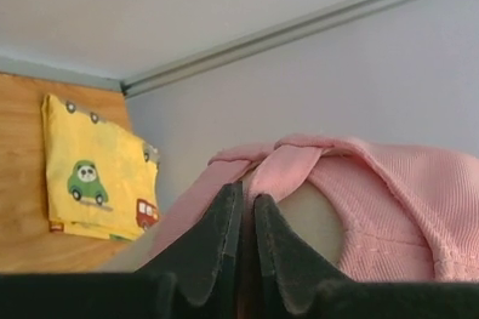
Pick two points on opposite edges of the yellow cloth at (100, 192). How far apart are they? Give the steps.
Physical size ≈ 17.8 cm
Edge pixels: (100, 118), (100, 237)
Apparent size = 237 − 118 = 119 px
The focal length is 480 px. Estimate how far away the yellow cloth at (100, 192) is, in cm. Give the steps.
Distance = focal length × physical size ÷ apparent size = 480 × 17.8 ÷ 119 = 71.8 cm
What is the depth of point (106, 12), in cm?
56.9
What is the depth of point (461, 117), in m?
0.75
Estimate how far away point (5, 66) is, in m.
0.60
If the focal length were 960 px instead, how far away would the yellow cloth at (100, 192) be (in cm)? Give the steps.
Distance = focal length × physical size ÷ apparent size = 960 × 17.8 ÷ 119 = 143.6 cm
